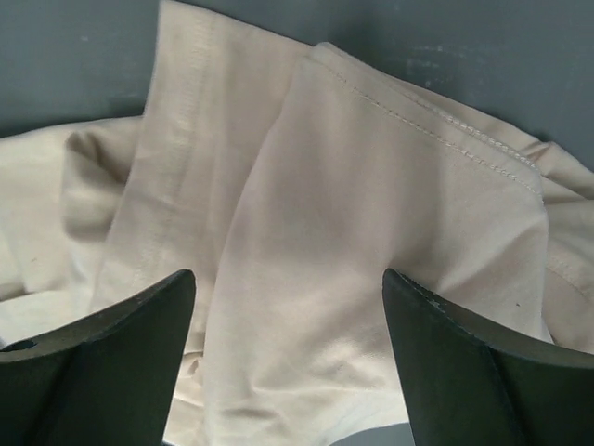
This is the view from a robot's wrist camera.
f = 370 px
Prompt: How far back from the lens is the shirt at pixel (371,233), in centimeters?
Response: 14.9

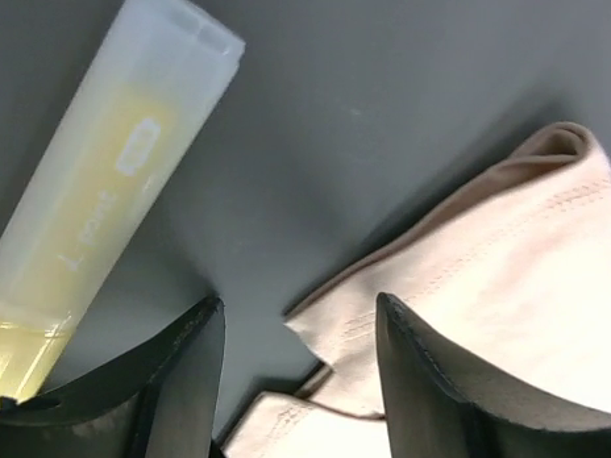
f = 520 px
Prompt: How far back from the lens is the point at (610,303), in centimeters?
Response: 19.6

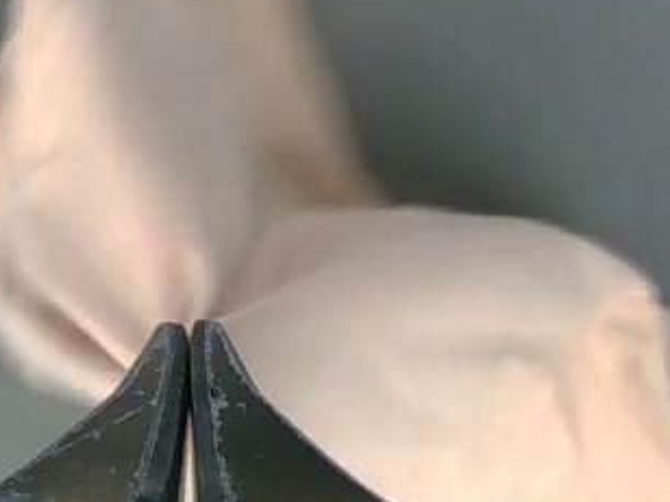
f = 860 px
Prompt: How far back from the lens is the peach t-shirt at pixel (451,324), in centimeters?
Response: 34.1

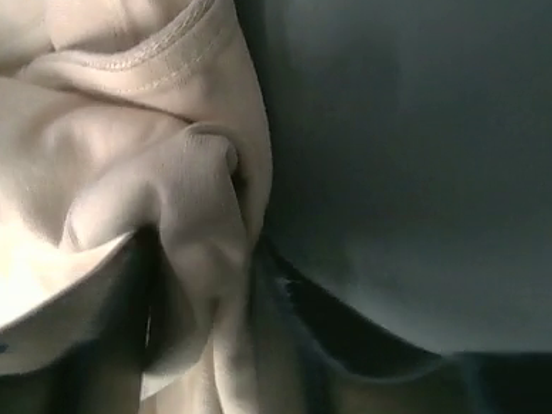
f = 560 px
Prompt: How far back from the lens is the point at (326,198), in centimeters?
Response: 13.6

